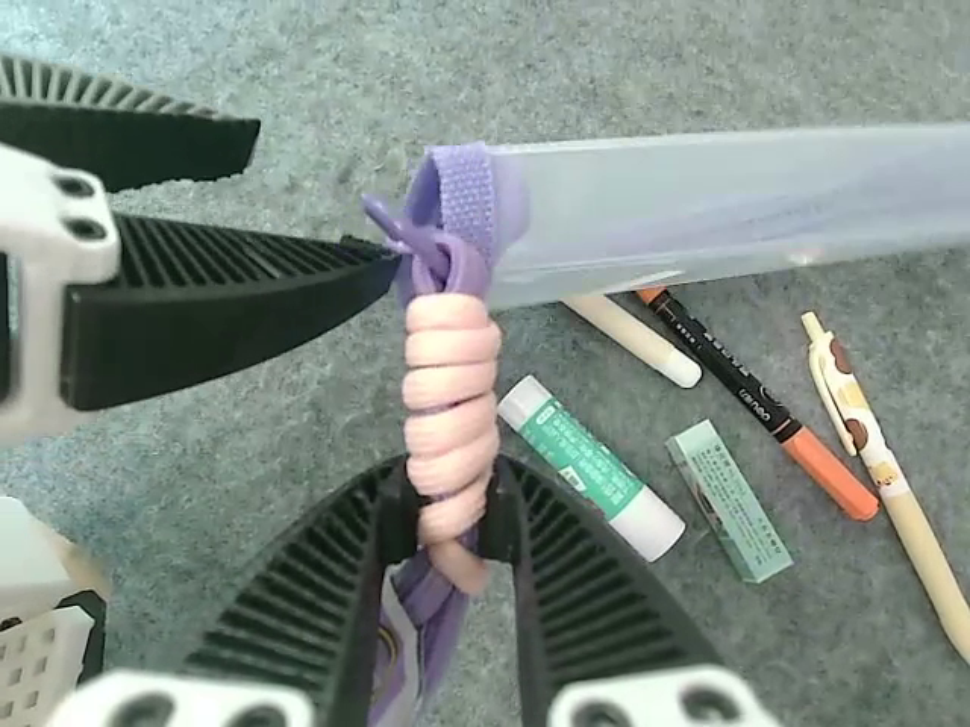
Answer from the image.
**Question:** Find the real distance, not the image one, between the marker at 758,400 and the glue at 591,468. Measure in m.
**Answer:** 0.073 metres

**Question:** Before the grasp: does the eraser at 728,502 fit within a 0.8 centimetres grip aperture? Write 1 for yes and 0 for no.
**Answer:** 0

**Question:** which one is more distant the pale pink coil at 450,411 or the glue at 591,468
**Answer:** the glue

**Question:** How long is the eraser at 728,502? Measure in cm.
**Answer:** 5.8 centimetres

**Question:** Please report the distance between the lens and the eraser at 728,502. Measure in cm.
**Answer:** 24.6 centimetres

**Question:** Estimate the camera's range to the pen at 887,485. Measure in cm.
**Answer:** 25.8 centimetres

